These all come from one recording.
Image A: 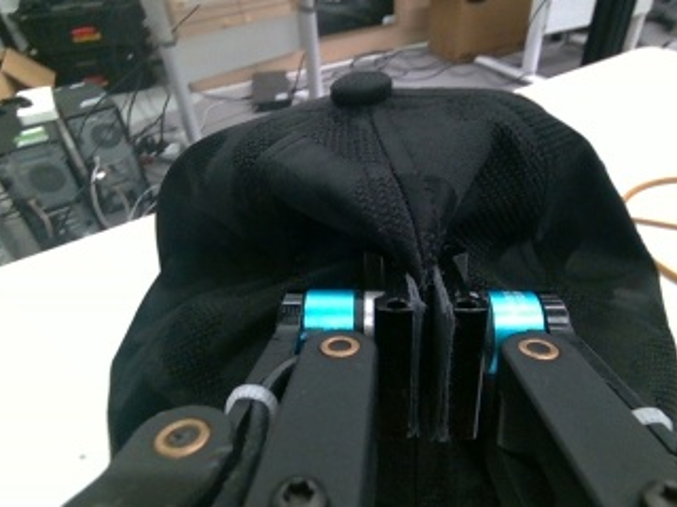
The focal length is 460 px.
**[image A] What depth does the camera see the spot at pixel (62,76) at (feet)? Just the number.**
7.2

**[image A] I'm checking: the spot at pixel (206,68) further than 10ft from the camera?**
No.

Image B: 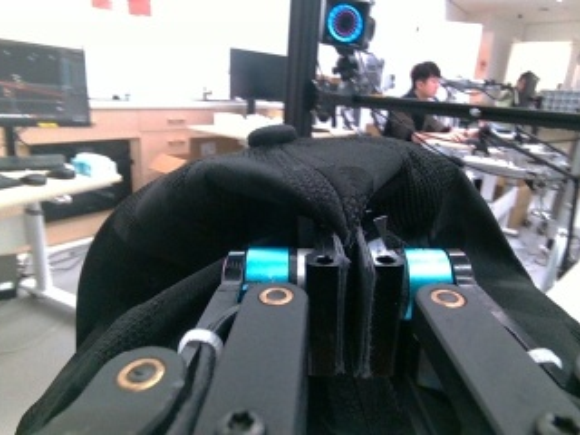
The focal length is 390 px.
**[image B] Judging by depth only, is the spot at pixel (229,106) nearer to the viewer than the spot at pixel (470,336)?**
No.

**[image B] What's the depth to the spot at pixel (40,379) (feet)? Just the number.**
4.3

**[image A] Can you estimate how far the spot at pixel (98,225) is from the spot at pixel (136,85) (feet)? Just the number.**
4.3

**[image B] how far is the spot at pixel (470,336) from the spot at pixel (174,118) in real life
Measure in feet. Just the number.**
9.2

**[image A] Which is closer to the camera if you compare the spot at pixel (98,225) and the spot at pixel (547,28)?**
spot at pixel (98,225)

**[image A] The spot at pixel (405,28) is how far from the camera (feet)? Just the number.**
8.5

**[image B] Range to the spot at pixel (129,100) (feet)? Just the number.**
8.3

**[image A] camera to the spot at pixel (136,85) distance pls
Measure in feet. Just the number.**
7.6

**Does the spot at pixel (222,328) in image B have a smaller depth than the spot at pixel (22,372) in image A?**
Yes.

